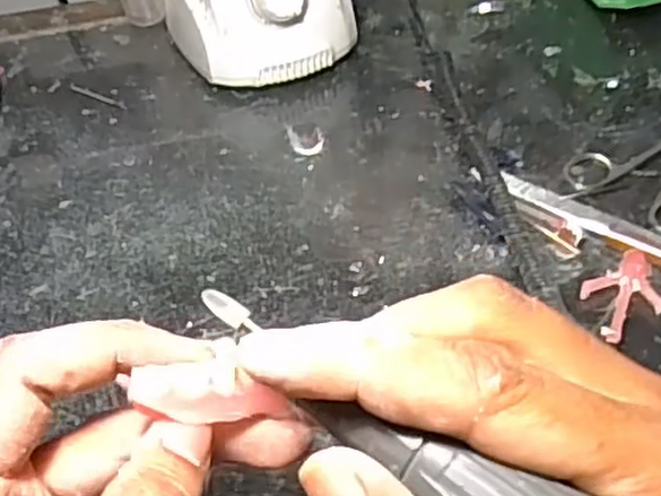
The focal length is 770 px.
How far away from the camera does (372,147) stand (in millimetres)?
441

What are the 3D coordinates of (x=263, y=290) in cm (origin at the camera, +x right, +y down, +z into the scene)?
(-3.2, 2.1, 37.0)

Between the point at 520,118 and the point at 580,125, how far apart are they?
3.3 centimetres

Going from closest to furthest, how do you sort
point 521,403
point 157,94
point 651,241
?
1. point 521,403
2. point 651,241
3. point 157,94

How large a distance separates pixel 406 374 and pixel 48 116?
0.39 meters

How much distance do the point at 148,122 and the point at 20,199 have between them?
0.293ft

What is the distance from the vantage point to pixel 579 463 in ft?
0.49

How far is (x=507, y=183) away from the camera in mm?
409

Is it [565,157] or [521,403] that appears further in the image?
[565,157]

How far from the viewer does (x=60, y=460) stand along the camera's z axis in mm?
198

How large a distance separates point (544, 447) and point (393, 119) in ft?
1.09

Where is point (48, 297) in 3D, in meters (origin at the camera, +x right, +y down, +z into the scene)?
(-0.139, 0.025, 0.373)

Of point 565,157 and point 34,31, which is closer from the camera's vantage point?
point 565,157

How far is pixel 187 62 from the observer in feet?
1.66

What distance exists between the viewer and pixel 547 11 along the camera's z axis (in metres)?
0.53

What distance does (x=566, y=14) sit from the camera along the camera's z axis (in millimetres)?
528

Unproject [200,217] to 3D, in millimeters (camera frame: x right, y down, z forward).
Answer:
(-70, -16, 409)

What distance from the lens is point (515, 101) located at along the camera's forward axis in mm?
463

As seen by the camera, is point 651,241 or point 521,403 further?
point 651,241

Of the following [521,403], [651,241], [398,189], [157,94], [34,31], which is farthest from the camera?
[34,31]

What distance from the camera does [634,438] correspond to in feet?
0.49

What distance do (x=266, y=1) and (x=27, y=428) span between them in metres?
0.32

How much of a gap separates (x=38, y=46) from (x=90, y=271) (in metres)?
0.23
